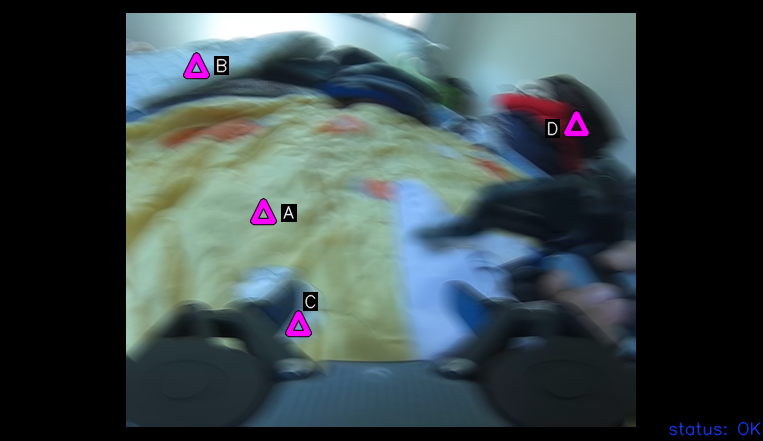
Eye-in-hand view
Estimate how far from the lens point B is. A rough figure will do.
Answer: 21 inches
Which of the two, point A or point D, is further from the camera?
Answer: Point D
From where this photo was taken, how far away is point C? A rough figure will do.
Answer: 7 inches
